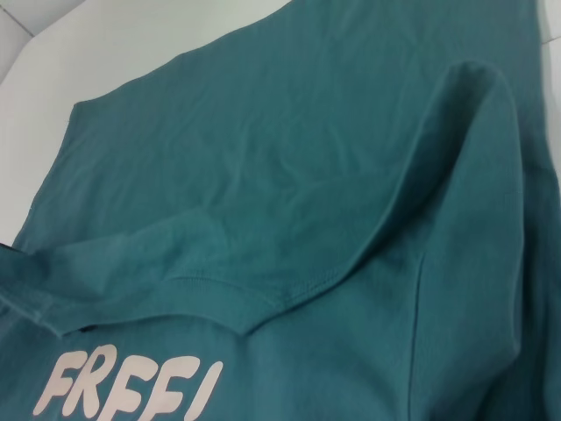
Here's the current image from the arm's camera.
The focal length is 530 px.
* **the lettering at (x=122, y=389) depth (from camera):** 331 millimetres
* **the spot at pixel (x=372, y=77) camera range:** 373 millimetres
* **the blue shirt at (x=290, y=158) z distance from camera:** 373 millimetres
* **the spot at pixel (x=372, y=403) vs the spot at pixel (x=280, y=186) farther:** The spot at pixel (x=280, y=186)
* **distance between the blue shirt at (x=290, y=158) and the spot at pixel (x=206, y=398):** 169 millimetres
